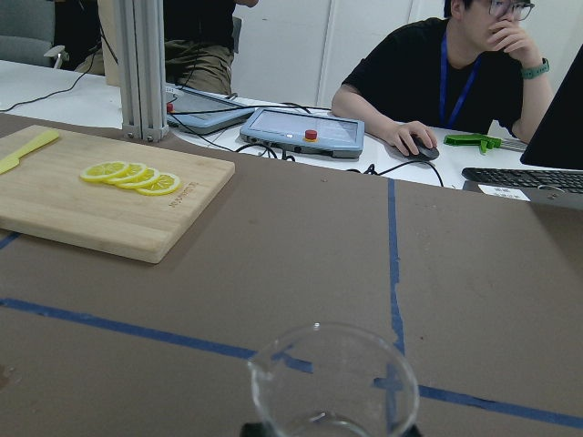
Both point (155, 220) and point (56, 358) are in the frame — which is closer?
point (56, 358)

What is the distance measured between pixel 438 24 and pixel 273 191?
962 millimetres

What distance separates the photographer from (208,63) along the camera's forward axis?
5.112 feet

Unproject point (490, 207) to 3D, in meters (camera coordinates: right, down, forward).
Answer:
(0.290, -0.015, 0.616)

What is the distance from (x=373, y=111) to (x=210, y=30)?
81.9 centimetres

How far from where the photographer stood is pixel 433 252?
1.628 ft

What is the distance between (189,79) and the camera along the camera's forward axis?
1539mm

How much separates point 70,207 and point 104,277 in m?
0.114

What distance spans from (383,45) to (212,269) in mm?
1090

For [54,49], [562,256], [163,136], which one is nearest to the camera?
[562,256]

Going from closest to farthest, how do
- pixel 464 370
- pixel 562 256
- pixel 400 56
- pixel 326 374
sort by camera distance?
pixel 326 374 < pixel 464 370 < pixel 562 256 < pixel 400 56

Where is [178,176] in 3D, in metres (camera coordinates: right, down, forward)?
(-0.150, -0.054, 0.555)

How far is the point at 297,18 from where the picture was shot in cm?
233.6

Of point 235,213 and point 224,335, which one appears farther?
point 235,213

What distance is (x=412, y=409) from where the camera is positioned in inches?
11.15

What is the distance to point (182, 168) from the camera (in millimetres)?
575

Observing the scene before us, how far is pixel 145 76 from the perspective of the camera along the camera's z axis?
621mm

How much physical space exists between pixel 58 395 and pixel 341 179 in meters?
0.460

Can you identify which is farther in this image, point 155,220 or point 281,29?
point 281,29

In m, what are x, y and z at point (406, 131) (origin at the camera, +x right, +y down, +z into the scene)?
(0.281, -0.211, 1.038)

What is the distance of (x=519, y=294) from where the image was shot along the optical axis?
0.443 meters

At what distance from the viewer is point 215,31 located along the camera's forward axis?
163.1cm

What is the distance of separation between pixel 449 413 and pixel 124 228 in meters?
0.346
